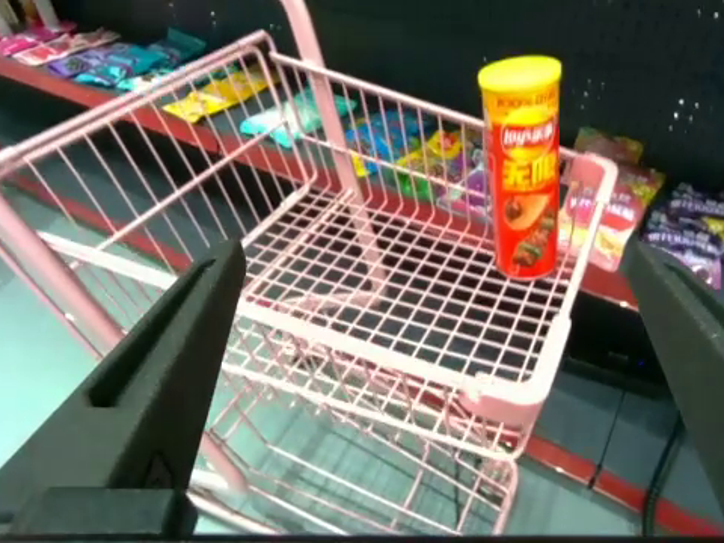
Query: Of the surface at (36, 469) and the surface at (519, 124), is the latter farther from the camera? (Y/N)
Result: Y
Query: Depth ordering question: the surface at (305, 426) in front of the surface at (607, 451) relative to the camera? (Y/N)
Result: N
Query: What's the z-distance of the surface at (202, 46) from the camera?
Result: 1246 millimeters
